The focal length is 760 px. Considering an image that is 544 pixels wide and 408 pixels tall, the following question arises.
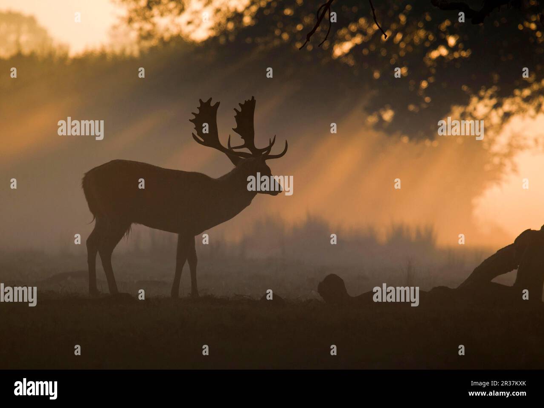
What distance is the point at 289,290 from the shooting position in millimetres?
19782

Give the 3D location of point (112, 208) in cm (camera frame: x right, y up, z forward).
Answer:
(-326, -8, 1549)

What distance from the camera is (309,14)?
26.8 m

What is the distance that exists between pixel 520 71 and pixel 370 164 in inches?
433

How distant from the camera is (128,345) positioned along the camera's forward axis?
11.0m

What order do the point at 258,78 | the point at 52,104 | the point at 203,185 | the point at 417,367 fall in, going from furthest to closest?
the point at 52,104 → the point at 258,78 → the point at 203,185 → the point at 417,367

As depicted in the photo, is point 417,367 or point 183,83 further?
point 183,83

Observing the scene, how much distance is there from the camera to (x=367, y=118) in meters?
30.5

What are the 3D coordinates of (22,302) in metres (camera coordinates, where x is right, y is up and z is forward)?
(-4.62, -1.83, 14.04)

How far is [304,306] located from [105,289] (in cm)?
723

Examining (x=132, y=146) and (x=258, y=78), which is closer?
(x=258, y=78)

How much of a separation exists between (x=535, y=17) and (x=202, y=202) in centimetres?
1360

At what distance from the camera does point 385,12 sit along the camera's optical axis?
24853 mm

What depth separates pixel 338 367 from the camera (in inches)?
417

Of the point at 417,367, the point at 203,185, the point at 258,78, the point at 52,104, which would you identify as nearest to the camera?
the point at 417,367

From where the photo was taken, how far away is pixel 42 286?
1831 cm

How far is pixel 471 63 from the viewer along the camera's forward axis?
25.3 metres

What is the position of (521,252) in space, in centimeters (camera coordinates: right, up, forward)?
(520, -100, 1587)

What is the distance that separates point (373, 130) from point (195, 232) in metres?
16.9

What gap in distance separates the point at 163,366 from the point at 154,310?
116 inches

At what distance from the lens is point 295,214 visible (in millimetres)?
33346

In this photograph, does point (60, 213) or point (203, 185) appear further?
point (60, 213)

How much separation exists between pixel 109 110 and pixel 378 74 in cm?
1676
